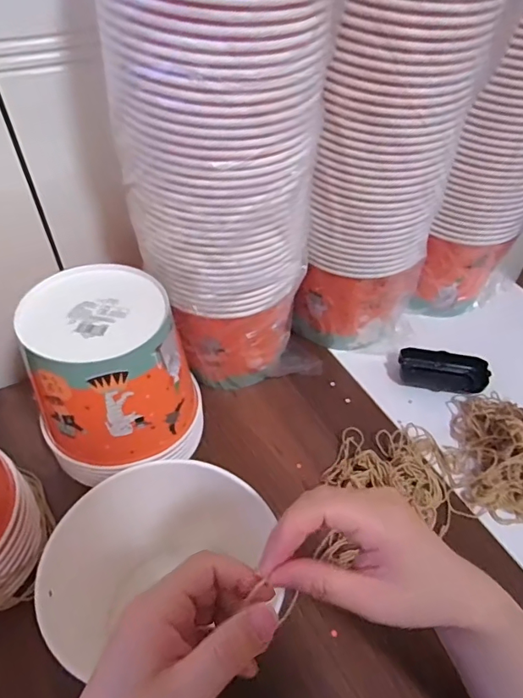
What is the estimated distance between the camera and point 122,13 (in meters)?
0.34

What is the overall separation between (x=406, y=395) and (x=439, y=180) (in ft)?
0.82

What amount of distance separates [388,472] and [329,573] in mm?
291

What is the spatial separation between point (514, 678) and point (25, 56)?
58.7 centimetres

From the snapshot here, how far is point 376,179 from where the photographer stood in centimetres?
48.7

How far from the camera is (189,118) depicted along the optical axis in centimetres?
37.1

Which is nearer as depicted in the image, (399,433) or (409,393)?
(399,433)

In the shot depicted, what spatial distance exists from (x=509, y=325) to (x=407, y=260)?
272 mm

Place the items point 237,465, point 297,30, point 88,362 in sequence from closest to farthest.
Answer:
1. point 297,30
2. point 88,362
3. point 237,465

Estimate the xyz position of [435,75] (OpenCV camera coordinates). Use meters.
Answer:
(0.139, -0.214, 0.414)

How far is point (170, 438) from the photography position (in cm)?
49.3

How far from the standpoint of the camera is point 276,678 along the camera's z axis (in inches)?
15.22

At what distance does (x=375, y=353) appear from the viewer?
2.153 feet

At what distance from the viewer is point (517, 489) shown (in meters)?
0.50

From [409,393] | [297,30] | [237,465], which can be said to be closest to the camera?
[297,30]

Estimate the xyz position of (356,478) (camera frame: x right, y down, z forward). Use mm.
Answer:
(100, 137, 505)

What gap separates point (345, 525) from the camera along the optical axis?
220 mm

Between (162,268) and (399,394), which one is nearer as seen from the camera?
(162,268)

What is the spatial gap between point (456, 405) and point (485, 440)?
0.216ft

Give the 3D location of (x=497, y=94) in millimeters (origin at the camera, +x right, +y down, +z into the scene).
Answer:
(229, -243, 500)

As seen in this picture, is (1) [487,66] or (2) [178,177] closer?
(2) [178,177]

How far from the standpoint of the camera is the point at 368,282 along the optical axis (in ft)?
1.87

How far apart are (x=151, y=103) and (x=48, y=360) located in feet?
0.68
